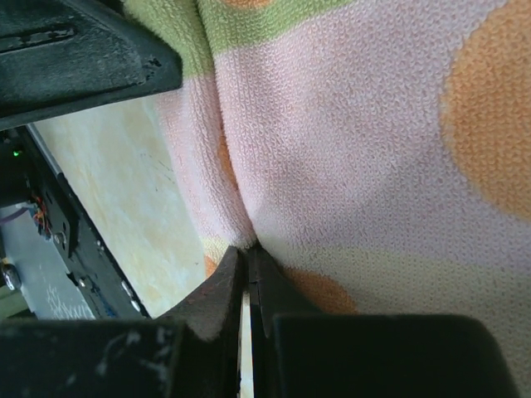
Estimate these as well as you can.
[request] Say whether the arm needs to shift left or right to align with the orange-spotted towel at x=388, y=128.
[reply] Right, no doubt.
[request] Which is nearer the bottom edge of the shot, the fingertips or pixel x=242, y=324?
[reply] Pixel x=242, y=324 is closer to the bottom edge than the fingertips.
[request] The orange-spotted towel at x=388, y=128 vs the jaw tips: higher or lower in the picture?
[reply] In the picture, the orange-spotted towel at x=388, y=128 appears higher than the jaw tips.
